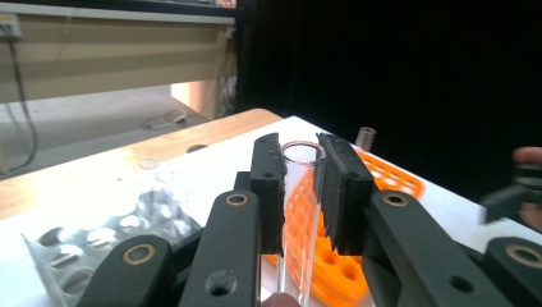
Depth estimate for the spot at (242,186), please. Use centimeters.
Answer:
approximately 8.9 cm
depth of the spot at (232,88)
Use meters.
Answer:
approximately 1.795 m
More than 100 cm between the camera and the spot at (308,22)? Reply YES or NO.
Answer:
YES
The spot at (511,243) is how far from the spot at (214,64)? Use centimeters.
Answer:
approximately 187.0 cm
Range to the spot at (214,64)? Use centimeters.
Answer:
approximately 178.5 cm
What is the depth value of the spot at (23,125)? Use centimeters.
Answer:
approximately 123.5 cm
